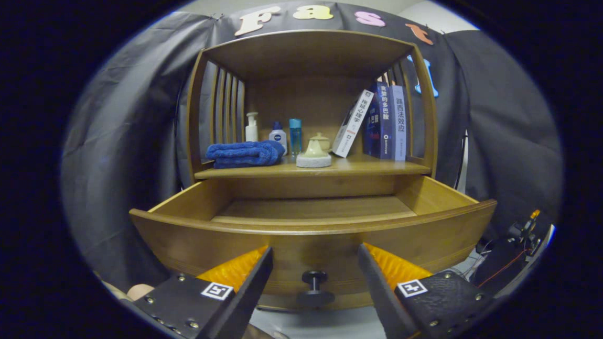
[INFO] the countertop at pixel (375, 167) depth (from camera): 34 centimeters.
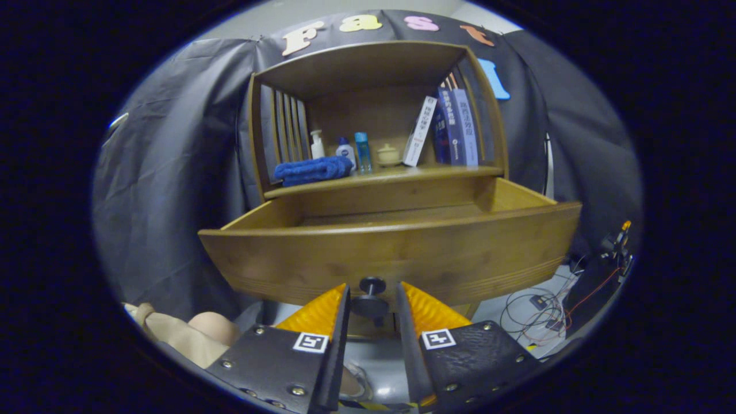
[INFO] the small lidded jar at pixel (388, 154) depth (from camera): 56 centimeters.
